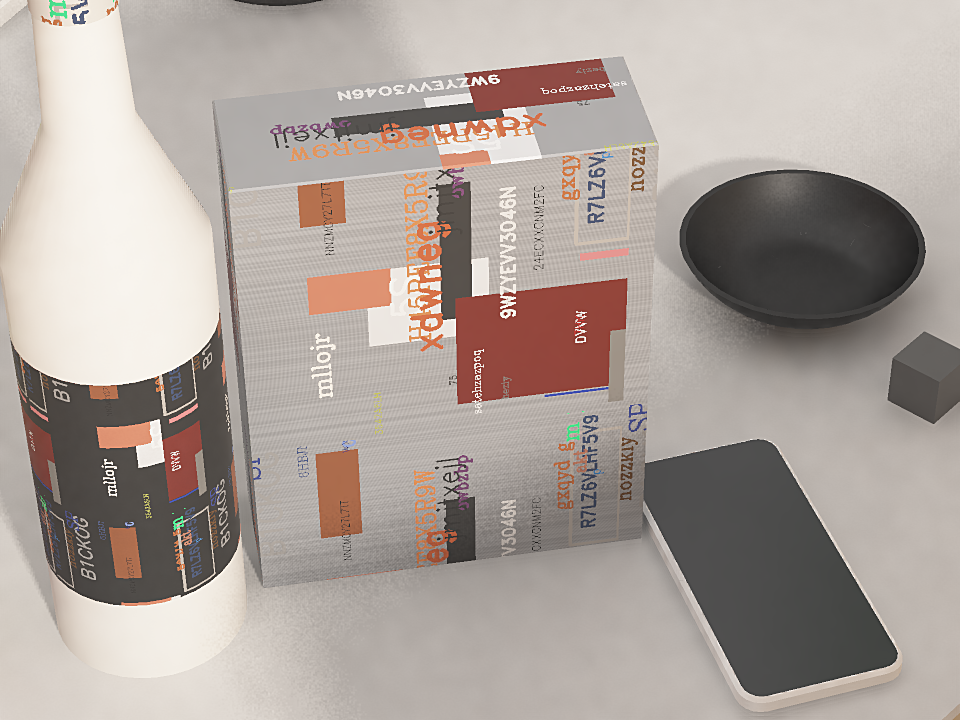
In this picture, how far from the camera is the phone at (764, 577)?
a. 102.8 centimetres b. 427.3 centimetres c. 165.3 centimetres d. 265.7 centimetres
a
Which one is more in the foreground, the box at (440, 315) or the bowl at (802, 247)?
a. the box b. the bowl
a
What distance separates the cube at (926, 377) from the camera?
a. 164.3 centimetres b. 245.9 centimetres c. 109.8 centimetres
c
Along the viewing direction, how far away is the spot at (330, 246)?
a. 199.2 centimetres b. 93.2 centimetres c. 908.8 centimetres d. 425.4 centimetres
b
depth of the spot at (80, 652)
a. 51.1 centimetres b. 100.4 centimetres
b
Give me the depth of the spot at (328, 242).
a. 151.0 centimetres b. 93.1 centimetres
b
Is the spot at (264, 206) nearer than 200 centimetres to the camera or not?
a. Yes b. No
a
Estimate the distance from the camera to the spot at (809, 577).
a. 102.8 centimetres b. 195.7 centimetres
a
